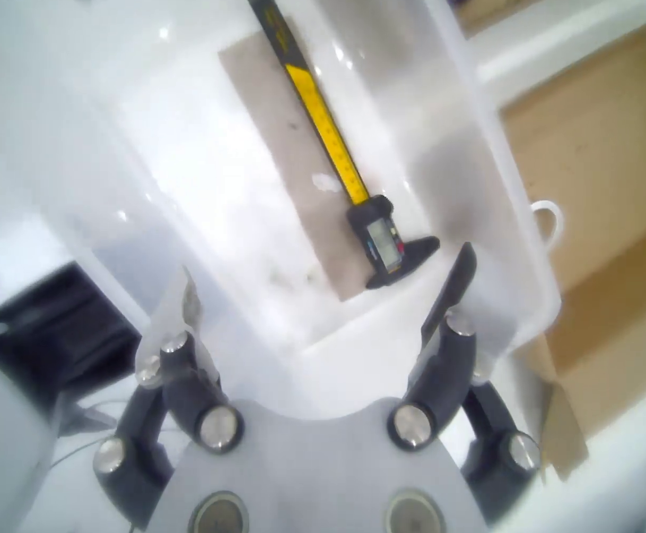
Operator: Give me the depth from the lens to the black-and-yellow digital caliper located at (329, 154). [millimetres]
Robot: Roughly 187 millimetres from the viewpoint.
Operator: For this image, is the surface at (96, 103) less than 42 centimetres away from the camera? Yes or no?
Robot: Yes.
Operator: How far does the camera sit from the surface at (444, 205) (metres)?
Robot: 0.214 metres.
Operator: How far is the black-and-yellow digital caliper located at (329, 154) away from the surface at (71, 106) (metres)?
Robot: Somewhere around 0.195 metres.
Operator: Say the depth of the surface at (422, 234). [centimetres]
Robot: Looks like 22.1 centimetres.
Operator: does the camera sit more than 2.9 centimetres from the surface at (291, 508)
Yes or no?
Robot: Yes.
